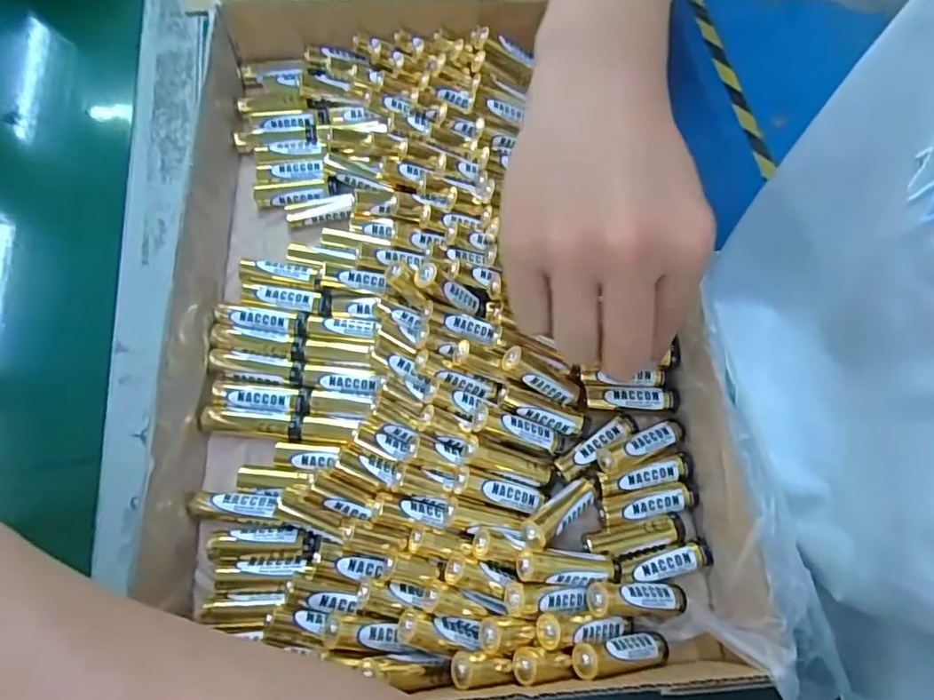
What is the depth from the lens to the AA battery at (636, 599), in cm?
25.6
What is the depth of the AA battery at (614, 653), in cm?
24.5
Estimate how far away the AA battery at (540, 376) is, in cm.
29.0
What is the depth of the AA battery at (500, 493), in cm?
27.0
